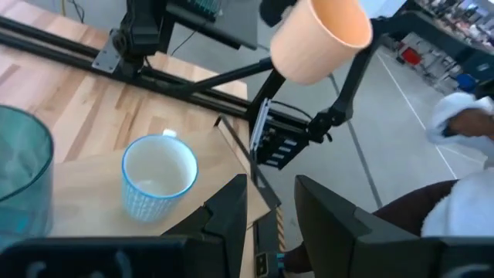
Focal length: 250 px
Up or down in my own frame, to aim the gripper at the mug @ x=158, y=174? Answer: down
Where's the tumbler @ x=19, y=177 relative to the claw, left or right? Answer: left
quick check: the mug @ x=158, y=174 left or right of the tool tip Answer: left
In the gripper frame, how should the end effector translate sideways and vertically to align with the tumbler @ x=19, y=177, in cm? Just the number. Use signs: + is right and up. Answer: (-22.5, -5.5)
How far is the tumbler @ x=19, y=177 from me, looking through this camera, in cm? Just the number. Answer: 23.1
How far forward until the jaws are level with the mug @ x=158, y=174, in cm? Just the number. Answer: 21.9
